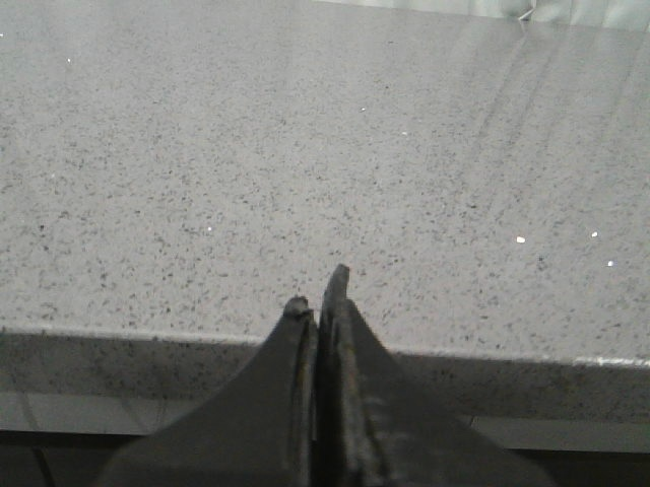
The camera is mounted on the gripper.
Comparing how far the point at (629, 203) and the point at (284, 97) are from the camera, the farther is the point at (284, 97).
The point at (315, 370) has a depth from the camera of eleven centimetres.
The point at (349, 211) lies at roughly twenty-eight centimetres from the camera.
